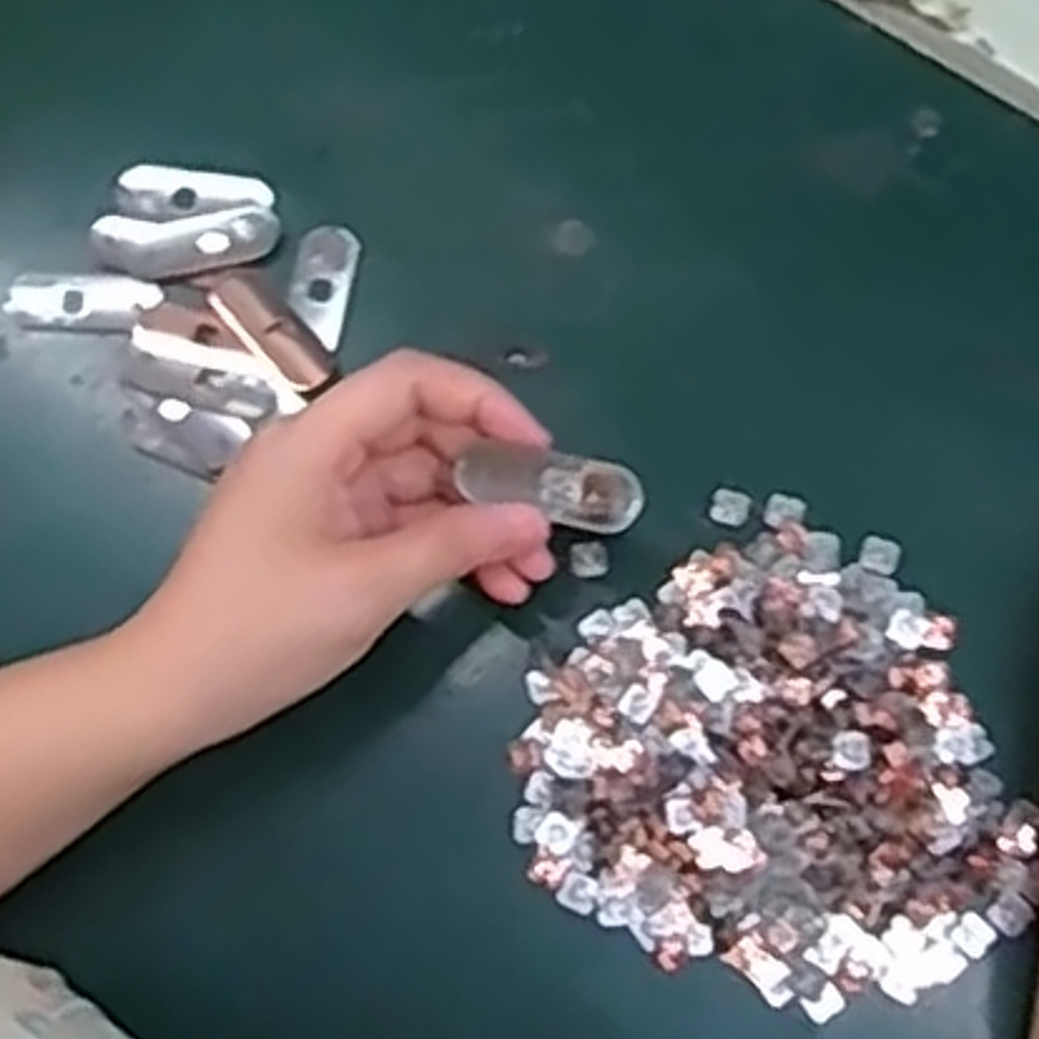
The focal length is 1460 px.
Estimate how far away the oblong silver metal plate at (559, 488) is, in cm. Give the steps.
Edge pixels: (453, 469), (642, 507)
Real size: about 5.4 cm
Size in pixels = sqrt((642 - 453)^2 + (507 - 469)^2) = 193 px
Depth = focal length * real size / size in pixels = 1460 * 5.4 / 193 = 40.8 cm
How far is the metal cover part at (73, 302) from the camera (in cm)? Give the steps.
Edge pixels: (3, 303), (161, 302)
Real size: about 5.2 cm
Size in pixels = sqrt((161 - 3)^2 + (303 - 302)^2) = 158 px
Depth = focal length * real size / size in pixels = 1460 * 5.2 / 158 = 48.1 cm
